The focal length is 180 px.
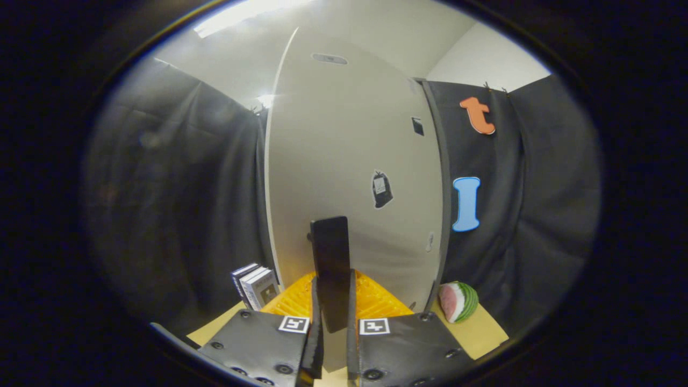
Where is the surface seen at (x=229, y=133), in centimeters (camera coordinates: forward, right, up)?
(79.7, -69.8, 45.9)

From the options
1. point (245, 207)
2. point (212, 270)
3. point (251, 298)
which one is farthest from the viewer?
point (245, 207)

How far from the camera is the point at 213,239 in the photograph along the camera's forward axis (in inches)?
26.64

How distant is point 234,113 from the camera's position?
0.807 meters

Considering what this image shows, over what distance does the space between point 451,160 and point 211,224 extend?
1.262 meters

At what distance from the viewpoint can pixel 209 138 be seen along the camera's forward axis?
26.23 inches

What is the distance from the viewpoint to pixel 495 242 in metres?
0.701

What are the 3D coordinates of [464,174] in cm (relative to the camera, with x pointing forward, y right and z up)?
(73.9, 58.8, 14.9)

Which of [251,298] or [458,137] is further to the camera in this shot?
[458,137]

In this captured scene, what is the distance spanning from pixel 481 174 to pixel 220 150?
140.1cm

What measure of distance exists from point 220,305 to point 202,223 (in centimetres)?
51.8

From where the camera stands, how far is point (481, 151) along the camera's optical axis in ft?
2.263

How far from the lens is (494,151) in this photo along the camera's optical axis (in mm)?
660

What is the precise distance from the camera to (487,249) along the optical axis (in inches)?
28.46

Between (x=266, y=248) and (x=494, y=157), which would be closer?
(x=494, y=157)

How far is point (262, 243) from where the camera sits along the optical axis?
98.1 centimetres

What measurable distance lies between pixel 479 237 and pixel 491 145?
57.4 centimetres
